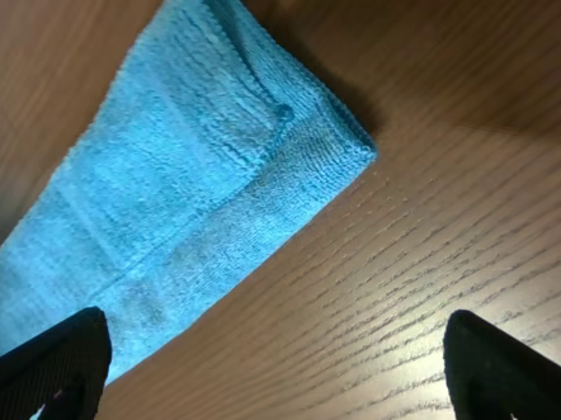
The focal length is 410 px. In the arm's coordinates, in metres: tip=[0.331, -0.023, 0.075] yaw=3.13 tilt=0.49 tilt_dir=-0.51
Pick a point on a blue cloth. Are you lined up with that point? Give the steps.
Blue cloth: pixel (222, 146)
Going straight down, the gripper lands at: (361, 235)
Error right in the picture ≈ -0.048 m
Error up in the picture ≈ 0.036 m
Picture right, in the arm's axes = (cos(yaw), sin(yaw)) = (cos(3.13), sin(3.13)) = (-1.000, 0.012)
Picture up, in the arm's axes = (-sin(yaw), cos(yaw)) = (-0.012, -1.000)
Move = error right × picture right + error up × picture up = -0.048 × (-1.000, 0.012) + 0.036 × (-0.012, -1.000) = (0.048, -0.037) m
Goal = tip + move = (0.331, -0.023) + (0.048, -0.037) = (0.379, -0.060) m
Length of the move = √(0.048² + (-0.037)²) = 0.061 m
Lined up (within 0.02 m)? 0.061 ≥ 0.02, so no
